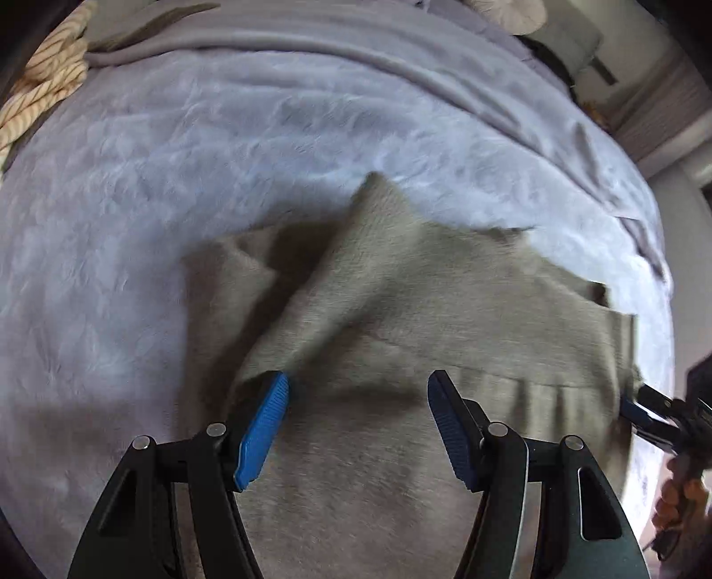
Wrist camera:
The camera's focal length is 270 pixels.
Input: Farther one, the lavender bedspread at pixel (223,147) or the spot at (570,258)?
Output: the spot at (570,258)
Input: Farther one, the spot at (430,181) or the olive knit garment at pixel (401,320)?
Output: the spot at (430,181)
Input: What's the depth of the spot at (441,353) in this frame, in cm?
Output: 13.5 cm
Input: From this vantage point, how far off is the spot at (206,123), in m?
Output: 0.149 m
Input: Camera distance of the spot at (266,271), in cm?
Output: 12.6 cm
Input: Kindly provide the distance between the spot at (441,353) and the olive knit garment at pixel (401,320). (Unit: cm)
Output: 2.8 cm
